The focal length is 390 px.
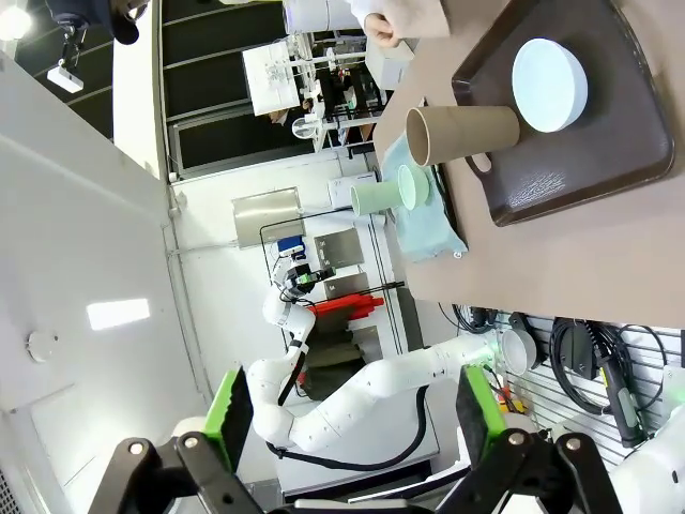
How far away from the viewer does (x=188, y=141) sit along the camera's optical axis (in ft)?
13.546

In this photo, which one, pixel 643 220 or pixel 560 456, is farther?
pixel 643 220

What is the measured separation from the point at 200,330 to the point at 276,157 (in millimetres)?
2173

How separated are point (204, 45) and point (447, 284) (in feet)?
14.299

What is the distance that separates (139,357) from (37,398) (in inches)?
52.64

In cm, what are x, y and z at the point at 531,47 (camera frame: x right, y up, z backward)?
(22.1, 25.6, -37.3)

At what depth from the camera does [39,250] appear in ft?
5.161

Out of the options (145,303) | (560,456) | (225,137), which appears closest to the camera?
(560,456)

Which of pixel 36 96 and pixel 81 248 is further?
pixel 81 248

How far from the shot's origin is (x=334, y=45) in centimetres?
315.8

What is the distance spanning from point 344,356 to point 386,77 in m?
2.868

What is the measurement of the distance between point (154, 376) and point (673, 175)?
334.7 cm

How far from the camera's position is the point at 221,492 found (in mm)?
77

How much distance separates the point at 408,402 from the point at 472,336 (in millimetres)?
3585

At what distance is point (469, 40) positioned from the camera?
1.904 ft

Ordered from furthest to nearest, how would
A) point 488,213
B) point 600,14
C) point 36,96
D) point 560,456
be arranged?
1. point 36,96
2. point 488,213
3. point 600,14
4. point 560,456

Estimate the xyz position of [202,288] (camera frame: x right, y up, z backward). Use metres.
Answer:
(-1.619, -0.281, -4.242)

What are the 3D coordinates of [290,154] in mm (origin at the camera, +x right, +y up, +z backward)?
(-622, 1262, -4345)

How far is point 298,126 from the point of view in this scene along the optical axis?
322.1cm

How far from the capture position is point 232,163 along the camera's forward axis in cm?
424.4

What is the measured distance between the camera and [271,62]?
292.7cm

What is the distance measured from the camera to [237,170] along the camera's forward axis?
14.056 feet

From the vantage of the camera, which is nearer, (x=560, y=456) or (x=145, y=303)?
(x=560, y=456)
